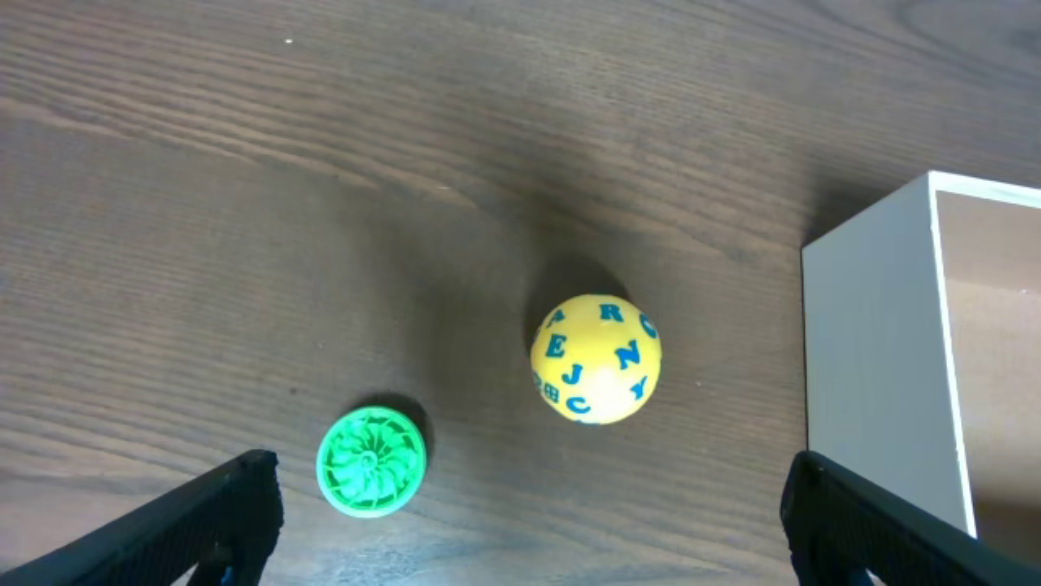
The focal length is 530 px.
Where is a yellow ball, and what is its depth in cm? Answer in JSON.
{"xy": [597, 342], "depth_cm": 24.3}
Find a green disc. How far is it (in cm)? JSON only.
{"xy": [370, 466], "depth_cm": 25.3}
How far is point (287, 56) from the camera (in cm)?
34.5
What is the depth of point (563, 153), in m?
0.345
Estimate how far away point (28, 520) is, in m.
0.253
